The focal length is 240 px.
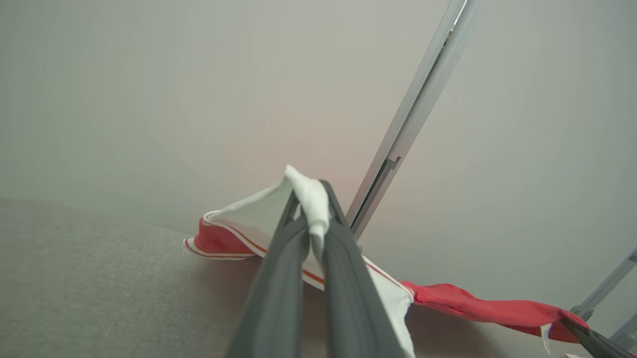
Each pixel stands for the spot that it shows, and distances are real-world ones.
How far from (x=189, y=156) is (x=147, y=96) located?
5.56 inches

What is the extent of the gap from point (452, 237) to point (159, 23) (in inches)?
33.71

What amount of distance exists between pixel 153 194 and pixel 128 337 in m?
0.443

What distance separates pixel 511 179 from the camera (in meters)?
0.629

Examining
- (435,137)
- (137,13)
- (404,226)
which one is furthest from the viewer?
(404,226)

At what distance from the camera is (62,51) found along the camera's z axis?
427 millimetres

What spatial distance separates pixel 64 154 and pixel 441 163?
33.80 inches

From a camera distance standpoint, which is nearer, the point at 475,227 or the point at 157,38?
the point at 157,38

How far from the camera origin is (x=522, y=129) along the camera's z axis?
57.7cm

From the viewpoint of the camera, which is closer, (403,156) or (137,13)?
(137,13)

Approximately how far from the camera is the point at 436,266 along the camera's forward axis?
726 millimetres

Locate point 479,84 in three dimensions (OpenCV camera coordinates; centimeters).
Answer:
(36.2, -19.4, 52.9)

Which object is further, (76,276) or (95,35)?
(95,35)

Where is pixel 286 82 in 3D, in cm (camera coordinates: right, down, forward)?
(-6.2, -17.9, 48.8)

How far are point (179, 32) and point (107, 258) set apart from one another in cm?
40.0

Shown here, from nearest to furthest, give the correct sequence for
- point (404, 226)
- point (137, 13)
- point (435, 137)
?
point (137, 13) < point (435, 137) < point (404, 226)

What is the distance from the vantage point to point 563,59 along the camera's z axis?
52.0 centimetres

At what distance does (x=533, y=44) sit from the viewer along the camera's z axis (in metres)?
0.505

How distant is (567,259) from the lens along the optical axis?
2.479 feet

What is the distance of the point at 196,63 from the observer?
0.459 metres

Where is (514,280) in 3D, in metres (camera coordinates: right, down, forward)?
(0.650, 0.359, 0.770)

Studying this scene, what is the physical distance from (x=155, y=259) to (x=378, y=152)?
0.465m

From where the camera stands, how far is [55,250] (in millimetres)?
226
